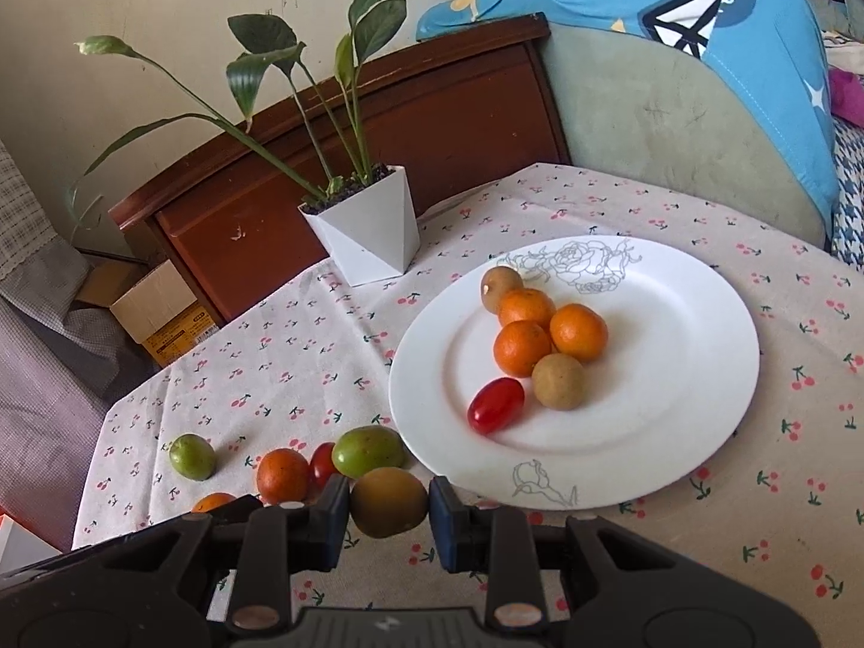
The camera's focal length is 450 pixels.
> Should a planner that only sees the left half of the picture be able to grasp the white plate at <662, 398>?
No.
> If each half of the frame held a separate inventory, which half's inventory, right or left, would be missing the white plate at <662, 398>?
Left.
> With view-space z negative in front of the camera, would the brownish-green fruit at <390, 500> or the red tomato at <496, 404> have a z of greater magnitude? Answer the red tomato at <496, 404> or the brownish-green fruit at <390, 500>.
The red tomato.
